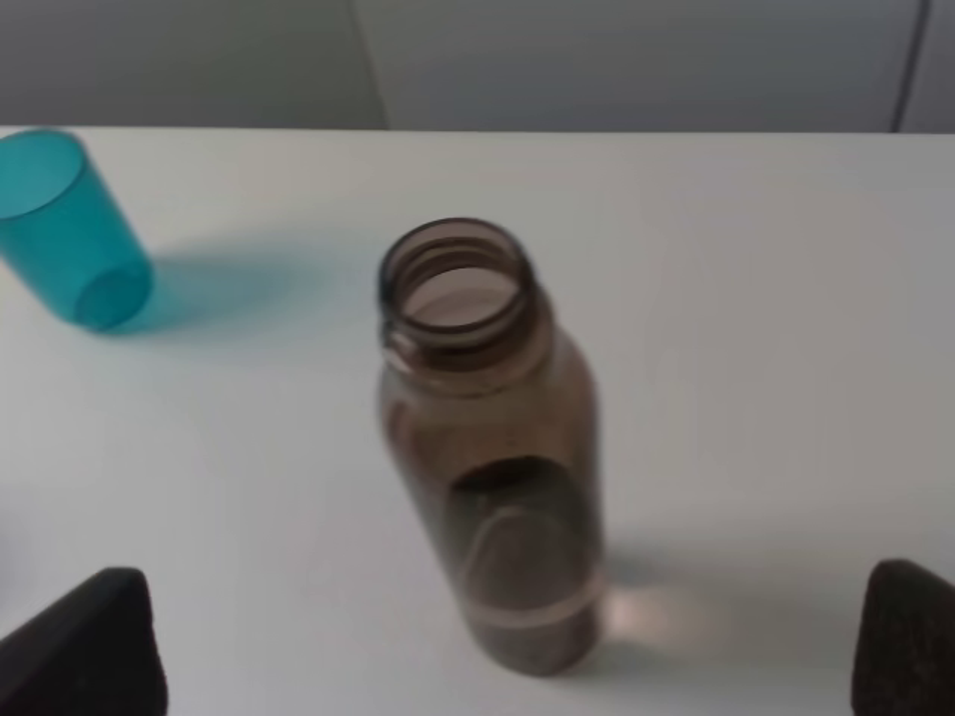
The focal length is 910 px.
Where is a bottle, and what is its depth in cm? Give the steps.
Position in the image: (493, 448)
Edge pixels: (406, 486), (596, 403)
Apparent size = √((596 − 406)² + (486 − 403)²) = 207 px
Physical size ≈ 6.3 cm
Distance = focal length × physical size / apparent size = 910 × 6.3 / 207 = 27.7 cm
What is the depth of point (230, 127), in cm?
79.6
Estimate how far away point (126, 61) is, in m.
0.749
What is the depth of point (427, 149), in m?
0.587
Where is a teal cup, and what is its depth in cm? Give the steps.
Position in the image: (67, 224)
Edge pixels: (10, 267), (115, 206)
Apparent size = √((115 − 10)² + (267 − 206)²) = 121 px
Physical size ≈ 6.3 cm
Distance = focal length × physical size / apparent size = 910 × 6.3 / 121 = 47.4 cm
